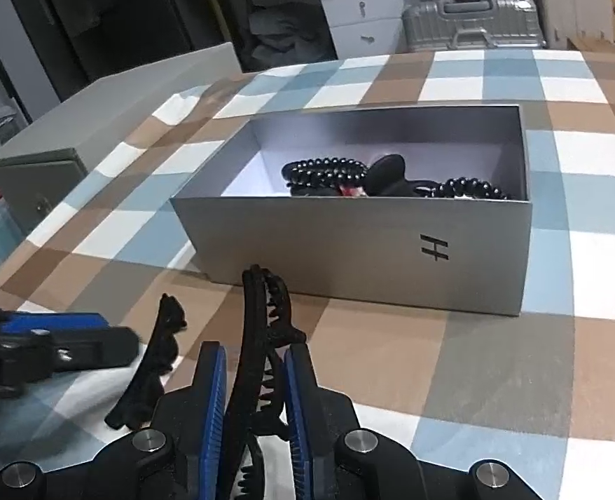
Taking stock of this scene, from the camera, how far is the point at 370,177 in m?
0.232

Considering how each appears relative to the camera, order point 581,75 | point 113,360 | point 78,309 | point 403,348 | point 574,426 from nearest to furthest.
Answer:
point 574,426 < point 113,360 < point 403,348 < point 78,309 < point 581,75

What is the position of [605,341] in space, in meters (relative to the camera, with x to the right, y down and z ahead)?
(0.138, 0.041, 0.160)

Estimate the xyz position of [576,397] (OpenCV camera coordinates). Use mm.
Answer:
(114, 60, 147)

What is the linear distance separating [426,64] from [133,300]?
0.420 meters

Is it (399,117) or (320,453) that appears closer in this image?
(320,453)

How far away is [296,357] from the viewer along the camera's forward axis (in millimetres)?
112

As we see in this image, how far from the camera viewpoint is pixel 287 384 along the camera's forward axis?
0.105 meters

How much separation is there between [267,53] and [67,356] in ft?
6.558

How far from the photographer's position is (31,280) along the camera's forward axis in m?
0.331

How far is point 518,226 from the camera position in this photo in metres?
0.156

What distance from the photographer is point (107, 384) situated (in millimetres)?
217

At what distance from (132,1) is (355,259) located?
217.4cm

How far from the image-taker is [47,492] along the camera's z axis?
0.061m

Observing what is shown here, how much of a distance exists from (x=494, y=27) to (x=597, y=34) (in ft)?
1.533

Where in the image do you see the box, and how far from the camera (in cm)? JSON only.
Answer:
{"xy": [349, 248], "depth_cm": 20.0}

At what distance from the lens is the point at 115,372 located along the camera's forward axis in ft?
0.734

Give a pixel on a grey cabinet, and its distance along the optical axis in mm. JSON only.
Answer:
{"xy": [41, 178], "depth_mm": 549}

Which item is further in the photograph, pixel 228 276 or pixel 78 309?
pixel 78 309
